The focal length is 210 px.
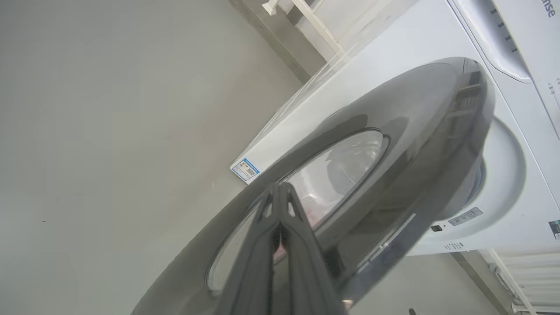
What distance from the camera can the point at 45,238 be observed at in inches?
18.61

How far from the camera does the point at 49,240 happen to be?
0.47 meters

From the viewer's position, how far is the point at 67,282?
1.549 feet
